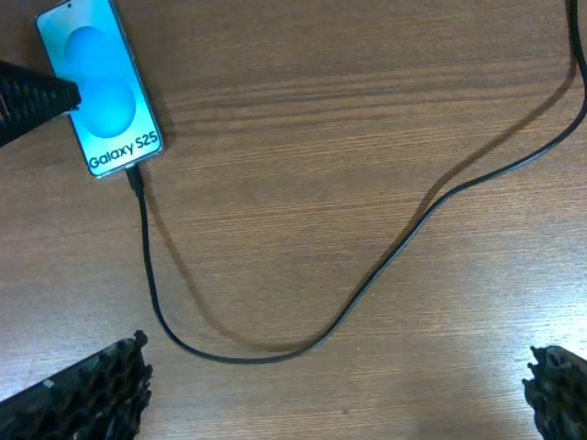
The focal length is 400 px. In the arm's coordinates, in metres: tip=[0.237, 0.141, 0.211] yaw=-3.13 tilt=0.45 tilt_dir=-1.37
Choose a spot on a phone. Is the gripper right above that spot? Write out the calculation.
Phone: pixel (80, 26)
Going straight down, the gripper lands at: (363, 266)
Error right in the picture ≈ -0.237 m
Error up in the picture ≈ 0.198 m
Picture right, in the arm's axes = (cos(yaw), sin(yaw)) = (cos(-3.13), sin(-3.13)) = (-1.000, -0.012)
Picture up, in the arm's axes = (-sin(yaw), cos(yaw)) = (0.012, -1.000)
Move = error right × picture right + error up × picture up = -0.237 × (-1.000, -0.012) + 0.198 × (0.012, -1.000) = (0.239, -0.195) m
Target = tip + move = (0.237, 0.141) + (0.239, -0.195) = (0.476, -0.054) m
Distance to move = √(0.239² + (-0.195)²) = 0.308 m
Lined up (within 0.02 m)? 0.308 ≥ 0.02, so no
